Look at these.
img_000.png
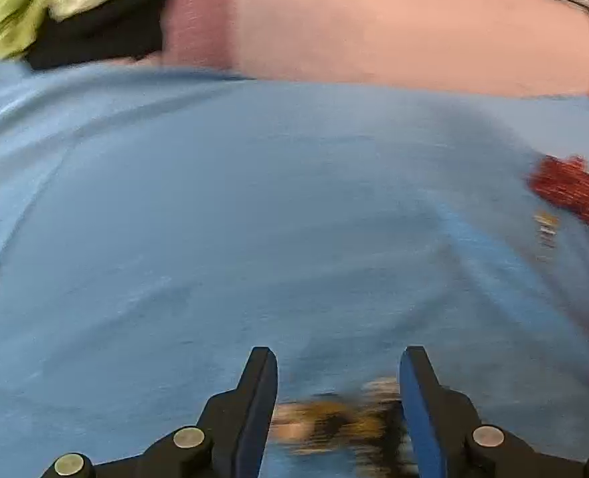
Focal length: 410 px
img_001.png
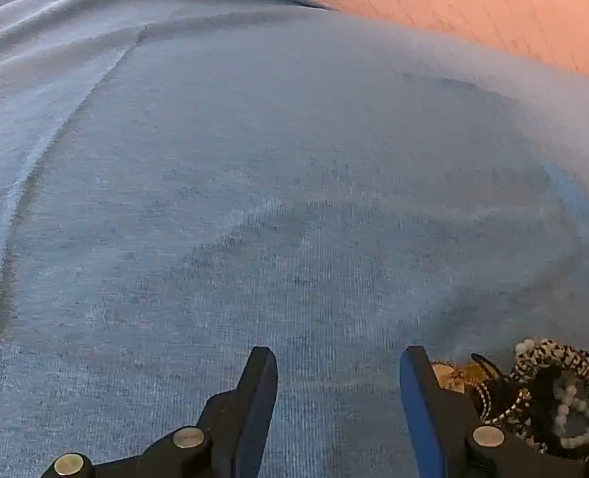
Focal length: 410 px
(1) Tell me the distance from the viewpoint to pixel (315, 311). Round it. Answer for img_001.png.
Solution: 18 centimeters
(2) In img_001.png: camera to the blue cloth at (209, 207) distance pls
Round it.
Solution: 21 centimeters
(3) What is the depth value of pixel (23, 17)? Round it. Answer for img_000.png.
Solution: 48 centimeters
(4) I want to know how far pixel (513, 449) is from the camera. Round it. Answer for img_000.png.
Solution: 7 centimeters
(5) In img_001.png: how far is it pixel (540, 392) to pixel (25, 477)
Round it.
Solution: 21 centimeters
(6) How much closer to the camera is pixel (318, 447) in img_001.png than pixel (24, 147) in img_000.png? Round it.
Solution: 22 centimeters
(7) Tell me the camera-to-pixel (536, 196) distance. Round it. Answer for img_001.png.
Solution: 25 centimeters
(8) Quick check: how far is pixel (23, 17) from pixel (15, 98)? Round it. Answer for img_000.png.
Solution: 21 centimeters
